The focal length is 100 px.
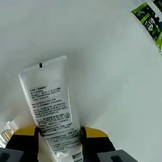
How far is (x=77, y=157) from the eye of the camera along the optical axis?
102 millimetres

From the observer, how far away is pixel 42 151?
0.367 feet

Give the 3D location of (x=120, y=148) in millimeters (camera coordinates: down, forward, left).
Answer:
(116, 138, -77)

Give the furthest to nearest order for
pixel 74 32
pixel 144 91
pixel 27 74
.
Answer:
1. pixel 144 91
2. pixel 74 32
3. pixel 27 74

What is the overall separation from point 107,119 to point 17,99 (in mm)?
124

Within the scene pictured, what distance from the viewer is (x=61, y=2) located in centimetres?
11.8

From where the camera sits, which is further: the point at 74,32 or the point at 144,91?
the point at 144,91

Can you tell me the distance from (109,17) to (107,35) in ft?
0.122

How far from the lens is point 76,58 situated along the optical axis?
0.122 metres

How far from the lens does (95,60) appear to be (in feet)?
0.415

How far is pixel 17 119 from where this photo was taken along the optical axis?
0.106 m

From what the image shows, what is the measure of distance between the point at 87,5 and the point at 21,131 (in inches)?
7.65

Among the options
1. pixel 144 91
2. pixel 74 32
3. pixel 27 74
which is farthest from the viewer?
pixel 144 91

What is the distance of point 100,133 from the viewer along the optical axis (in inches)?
3.67

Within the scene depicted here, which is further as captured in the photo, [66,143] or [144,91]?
[144,91]

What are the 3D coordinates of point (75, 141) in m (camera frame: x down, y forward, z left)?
(0.070, 0.101, 0.004)

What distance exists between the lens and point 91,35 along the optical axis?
12.6cm

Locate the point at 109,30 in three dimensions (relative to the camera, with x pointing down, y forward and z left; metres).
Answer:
(-0.074, 0.132, -0.046)

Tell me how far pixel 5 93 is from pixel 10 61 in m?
0.045

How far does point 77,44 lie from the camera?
12.2 cm

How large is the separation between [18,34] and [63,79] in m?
0.092

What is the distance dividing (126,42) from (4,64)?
0.592 ft
